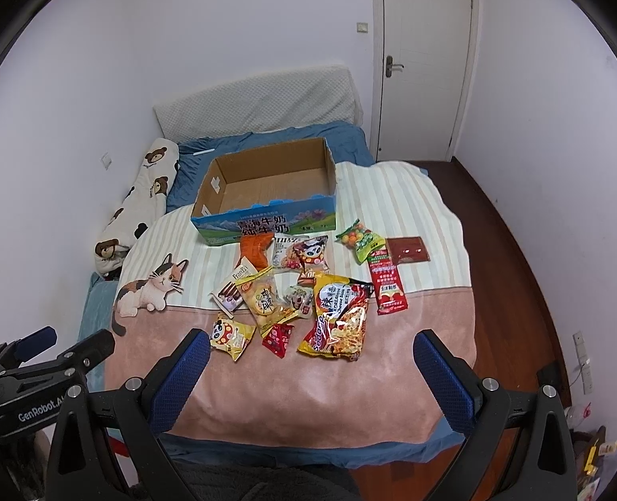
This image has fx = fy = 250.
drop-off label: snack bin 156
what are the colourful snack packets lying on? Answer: the bed
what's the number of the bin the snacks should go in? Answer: bin 156
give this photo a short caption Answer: a two-armed robot faces a bed with snack packets scattered in front of an open box.
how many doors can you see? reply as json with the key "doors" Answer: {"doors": 1}
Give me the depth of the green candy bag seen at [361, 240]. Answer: 51.0cm
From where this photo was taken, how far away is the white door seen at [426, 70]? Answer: 138.6cm
